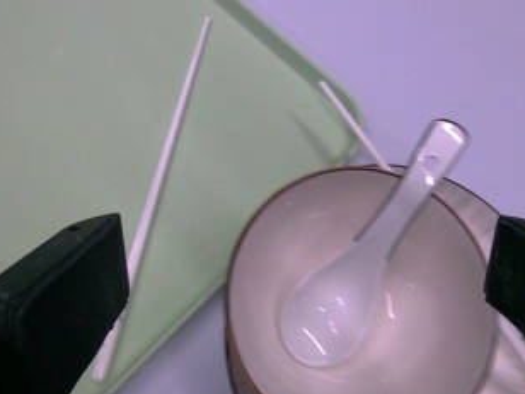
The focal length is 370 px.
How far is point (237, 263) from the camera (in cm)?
15.7
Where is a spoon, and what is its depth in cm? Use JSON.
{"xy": [357, 273], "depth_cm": 18.3}
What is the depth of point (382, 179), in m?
0.170
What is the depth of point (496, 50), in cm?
28.1
